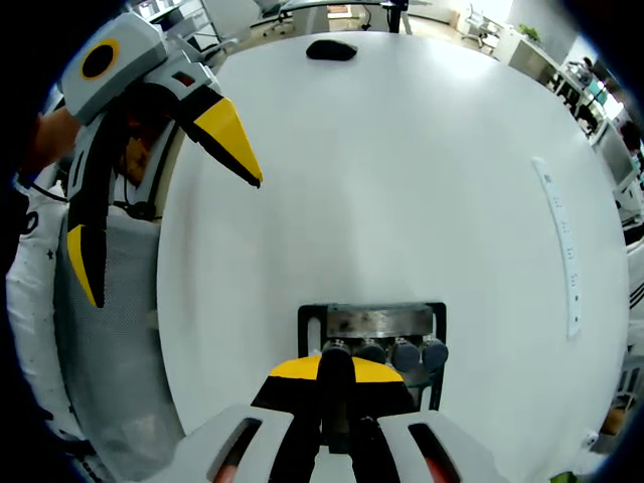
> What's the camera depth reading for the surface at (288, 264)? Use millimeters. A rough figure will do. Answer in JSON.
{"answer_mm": 196}
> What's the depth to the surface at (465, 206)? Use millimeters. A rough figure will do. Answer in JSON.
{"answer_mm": 196}
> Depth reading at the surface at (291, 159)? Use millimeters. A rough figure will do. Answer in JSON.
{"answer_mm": 219}
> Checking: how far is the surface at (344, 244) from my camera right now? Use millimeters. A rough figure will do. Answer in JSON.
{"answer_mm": 197}
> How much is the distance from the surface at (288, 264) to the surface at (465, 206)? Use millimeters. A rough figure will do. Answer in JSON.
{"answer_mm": 196}
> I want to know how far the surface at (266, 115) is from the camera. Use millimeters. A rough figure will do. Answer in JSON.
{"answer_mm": 239}
